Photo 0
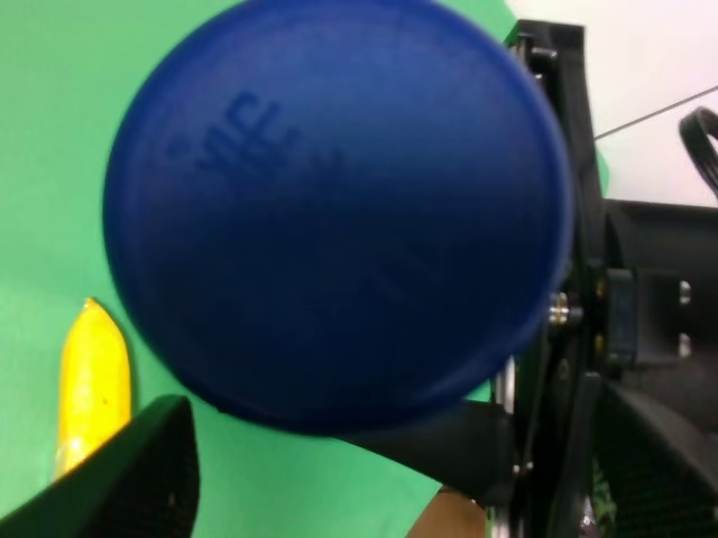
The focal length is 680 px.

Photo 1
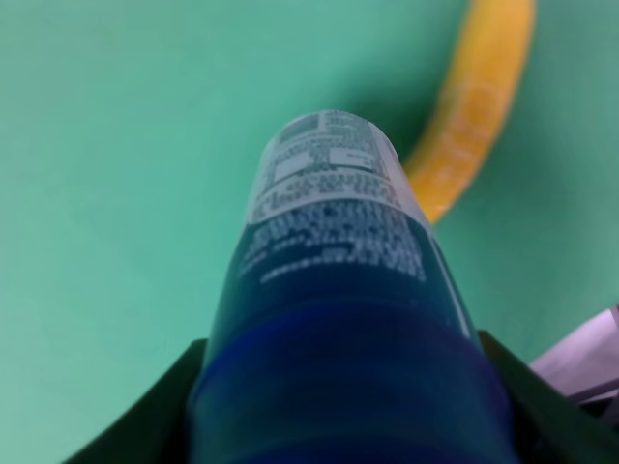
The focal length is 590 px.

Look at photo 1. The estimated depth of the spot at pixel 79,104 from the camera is 290 mm.
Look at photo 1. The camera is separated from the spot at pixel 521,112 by 357 mm.
